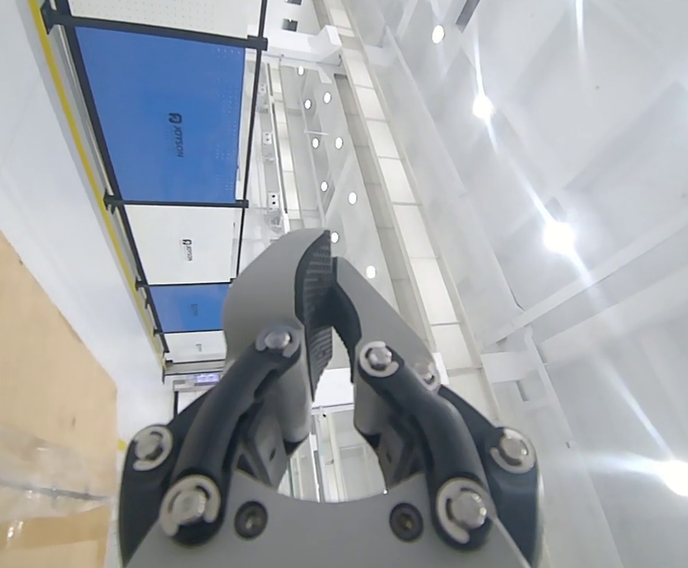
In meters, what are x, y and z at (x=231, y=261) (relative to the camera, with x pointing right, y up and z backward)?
(-1.196, 0.238, -3.879)

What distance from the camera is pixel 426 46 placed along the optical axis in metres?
5.942

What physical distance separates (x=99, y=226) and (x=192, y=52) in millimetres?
1553

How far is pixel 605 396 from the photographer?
4119 millimetres

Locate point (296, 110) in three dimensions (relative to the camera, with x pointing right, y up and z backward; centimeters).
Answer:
(-105.2, 390.0, -803.2)

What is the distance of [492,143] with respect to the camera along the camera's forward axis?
5.124 metres

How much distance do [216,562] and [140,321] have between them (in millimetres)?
4737

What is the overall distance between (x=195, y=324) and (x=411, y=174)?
4260mm

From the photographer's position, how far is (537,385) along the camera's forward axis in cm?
474.7

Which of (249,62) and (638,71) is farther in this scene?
(638,71)

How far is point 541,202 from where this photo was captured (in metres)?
4.610

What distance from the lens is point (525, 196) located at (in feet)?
15.651

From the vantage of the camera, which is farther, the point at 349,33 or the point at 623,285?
the point at 349,33

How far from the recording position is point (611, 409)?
13.341 feet

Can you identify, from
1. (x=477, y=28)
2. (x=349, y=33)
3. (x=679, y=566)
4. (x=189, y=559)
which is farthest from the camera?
(x=349, y=33)

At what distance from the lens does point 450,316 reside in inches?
222.12

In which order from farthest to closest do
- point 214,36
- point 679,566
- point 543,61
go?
point 543,61
point 679,566
point 214,36

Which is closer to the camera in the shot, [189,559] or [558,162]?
[189,559]

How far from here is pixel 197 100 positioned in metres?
2.302

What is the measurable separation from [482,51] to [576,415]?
4.964m

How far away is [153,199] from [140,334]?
1.903 metres

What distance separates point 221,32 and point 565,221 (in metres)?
4.181

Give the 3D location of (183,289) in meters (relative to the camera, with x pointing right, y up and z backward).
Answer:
(-1.833, -0.065, -4.139)
